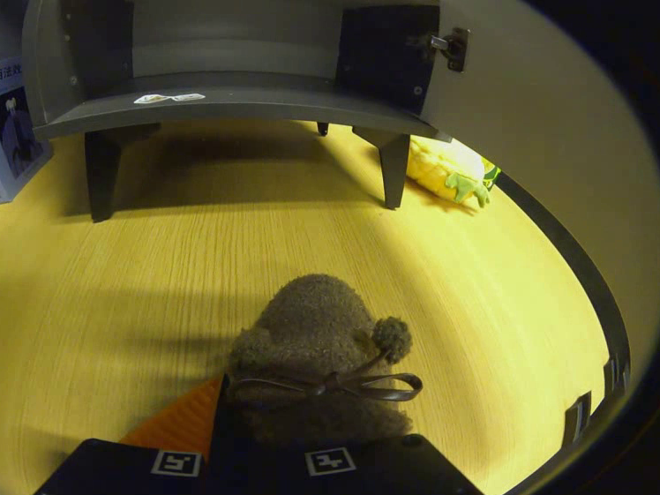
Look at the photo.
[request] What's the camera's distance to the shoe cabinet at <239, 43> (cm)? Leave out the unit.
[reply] 32.7
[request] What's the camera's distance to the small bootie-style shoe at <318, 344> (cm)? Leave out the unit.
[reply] 13.0
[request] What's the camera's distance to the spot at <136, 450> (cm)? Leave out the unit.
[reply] 5.1
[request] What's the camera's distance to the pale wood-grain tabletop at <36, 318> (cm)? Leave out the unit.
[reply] 12.5
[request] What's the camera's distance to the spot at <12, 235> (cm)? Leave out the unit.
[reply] 16.8
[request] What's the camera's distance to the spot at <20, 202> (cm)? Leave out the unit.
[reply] 20.3
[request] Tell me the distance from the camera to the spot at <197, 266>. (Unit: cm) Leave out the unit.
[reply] 20.9
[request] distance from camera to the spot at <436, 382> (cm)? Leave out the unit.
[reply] 18.7
